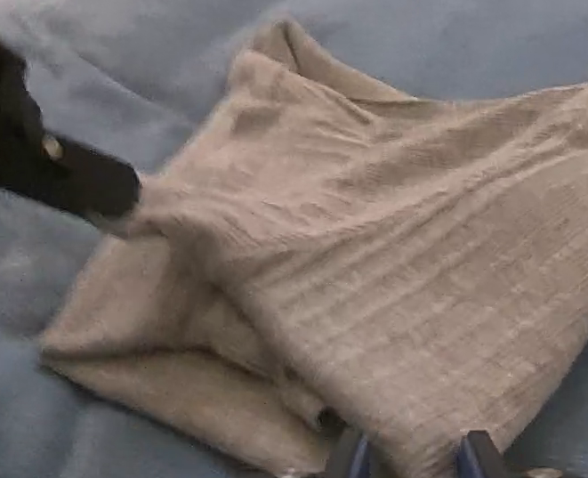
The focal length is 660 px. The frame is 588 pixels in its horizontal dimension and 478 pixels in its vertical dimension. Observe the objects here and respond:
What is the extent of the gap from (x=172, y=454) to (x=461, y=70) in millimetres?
313

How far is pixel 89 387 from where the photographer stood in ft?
0.902

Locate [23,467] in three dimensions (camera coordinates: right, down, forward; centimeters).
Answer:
(-11.4, 8.9, 24.4)

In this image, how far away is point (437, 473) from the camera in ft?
0.563

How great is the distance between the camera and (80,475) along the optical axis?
9.61 inches

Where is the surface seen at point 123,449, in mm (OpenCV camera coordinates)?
(-72, 83, 255)

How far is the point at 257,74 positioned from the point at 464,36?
0.552 feet

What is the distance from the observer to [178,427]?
0.832 feet

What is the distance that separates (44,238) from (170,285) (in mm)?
120

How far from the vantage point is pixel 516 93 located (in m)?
0.400

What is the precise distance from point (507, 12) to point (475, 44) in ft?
0.227

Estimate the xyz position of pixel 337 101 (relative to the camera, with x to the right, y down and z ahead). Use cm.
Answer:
(2.4, -8.2, 38.8)

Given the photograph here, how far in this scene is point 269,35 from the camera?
0.445 m

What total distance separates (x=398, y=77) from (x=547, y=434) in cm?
27.9

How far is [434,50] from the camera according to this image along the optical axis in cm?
45.7

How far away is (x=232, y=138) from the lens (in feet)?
1.237

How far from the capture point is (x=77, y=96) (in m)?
0.452
